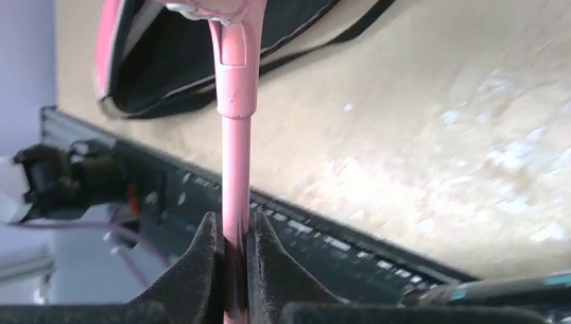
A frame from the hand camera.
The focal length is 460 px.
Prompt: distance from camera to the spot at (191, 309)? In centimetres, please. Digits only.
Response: 7.2

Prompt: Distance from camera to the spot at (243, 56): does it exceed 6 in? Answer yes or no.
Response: no

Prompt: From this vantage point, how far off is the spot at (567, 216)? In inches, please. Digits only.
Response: 11.2

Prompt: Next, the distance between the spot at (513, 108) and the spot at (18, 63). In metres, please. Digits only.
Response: 0.747

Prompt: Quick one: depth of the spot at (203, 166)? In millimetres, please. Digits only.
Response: 509

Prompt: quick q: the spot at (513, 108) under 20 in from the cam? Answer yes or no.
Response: yes

